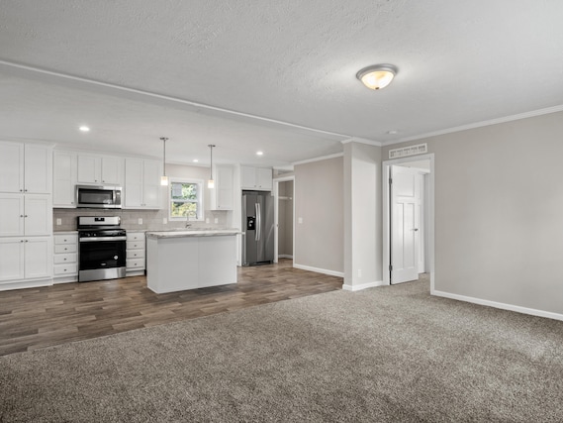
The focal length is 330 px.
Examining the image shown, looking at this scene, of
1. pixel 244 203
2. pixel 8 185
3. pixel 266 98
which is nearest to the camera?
pixel 266 98

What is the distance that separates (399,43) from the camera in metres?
2.37

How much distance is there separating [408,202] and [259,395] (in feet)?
15.3

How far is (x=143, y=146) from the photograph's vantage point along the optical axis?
5.78 meters

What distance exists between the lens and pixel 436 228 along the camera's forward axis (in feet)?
16.0

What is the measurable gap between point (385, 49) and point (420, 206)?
439cm

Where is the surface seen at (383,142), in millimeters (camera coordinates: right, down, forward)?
(1694, -1154, 5571)

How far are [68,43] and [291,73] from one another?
168 cm

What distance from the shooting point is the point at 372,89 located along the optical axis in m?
3.16

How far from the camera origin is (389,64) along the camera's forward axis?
8.90 ft

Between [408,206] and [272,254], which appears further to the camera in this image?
[272,254]

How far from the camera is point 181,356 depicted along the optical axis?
2.82m

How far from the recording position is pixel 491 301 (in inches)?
171

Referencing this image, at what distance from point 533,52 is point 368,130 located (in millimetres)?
2399

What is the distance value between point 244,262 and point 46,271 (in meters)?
3.88

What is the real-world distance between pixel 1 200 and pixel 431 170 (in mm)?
6710

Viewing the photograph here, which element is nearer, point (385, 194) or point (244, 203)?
point (385, 194)

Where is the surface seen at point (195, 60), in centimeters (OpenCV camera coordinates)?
(-68, -119, 263)

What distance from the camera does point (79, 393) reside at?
2.22 metres

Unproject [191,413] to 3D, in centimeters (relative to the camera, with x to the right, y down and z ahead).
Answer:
(-55, 122, 201)

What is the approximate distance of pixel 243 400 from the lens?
2151 millimetres

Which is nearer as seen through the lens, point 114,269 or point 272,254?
point 114,269

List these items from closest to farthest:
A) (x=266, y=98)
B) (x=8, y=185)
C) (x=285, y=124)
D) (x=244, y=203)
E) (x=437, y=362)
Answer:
(x=437, y=362) → (x=266, y=98) → (x=285, y=124) → (x=8, y=185) → (x=244, y=203)
